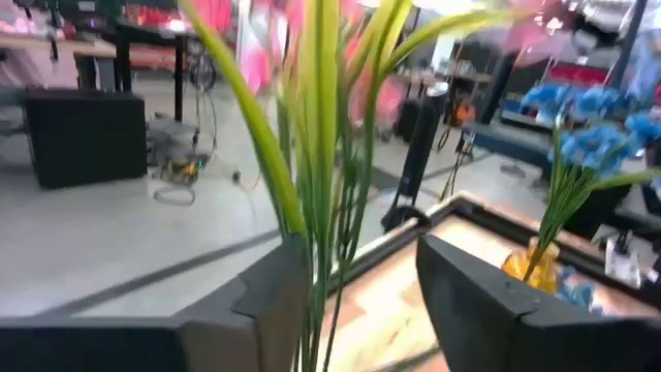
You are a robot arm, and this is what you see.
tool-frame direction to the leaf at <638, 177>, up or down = down
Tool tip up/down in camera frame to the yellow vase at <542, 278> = down
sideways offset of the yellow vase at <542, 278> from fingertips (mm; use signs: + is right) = 240
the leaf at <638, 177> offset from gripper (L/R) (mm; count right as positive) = 285
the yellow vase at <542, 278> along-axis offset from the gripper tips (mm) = 241
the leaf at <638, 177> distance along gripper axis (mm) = 210
